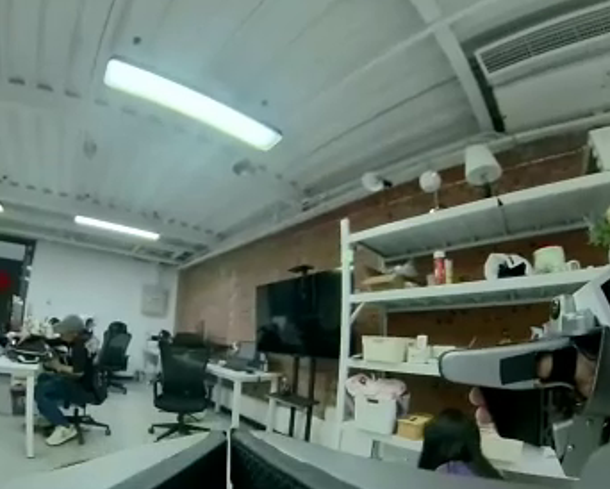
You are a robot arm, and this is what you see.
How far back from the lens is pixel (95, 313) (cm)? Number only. 378
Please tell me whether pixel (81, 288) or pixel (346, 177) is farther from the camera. pixel (81, 288)
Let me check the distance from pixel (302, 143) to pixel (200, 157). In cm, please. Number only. 102
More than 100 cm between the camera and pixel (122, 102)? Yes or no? yes
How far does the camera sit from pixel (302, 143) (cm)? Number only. 262
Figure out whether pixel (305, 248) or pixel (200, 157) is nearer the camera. pixel (200, 157)
